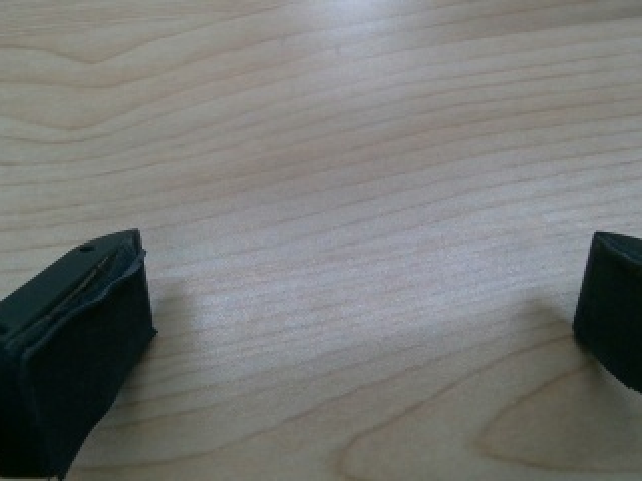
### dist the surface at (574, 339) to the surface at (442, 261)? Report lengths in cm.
3.3 centimetres

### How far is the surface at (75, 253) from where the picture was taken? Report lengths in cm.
7.4 centimetres

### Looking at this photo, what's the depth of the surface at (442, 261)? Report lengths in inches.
4.1 inches

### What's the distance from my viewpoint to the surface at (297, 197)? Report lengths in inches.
4.4 inches

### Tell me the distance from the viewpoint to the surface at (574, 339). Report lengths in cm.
9.5 centimetres

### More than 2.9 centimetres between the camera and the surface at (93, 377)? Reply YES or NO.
YES

